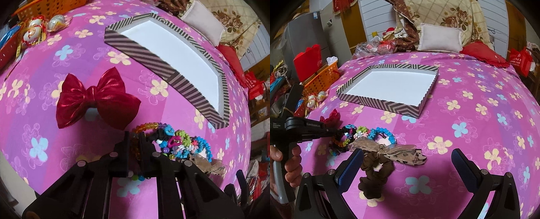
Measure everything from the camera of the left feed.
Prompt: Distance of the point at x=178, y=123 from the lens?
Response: 0.164 m

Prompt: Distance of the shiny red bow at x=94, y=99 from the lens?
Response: 0.116 m

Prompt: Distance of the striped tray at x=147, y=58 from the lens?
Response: 0.157 m

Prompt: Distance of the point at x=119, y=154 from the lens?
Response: 0.081 m

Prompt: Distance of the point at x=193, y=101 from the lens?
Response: 0.177 m

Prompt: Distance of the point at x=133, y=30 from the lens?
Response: 0.204 m

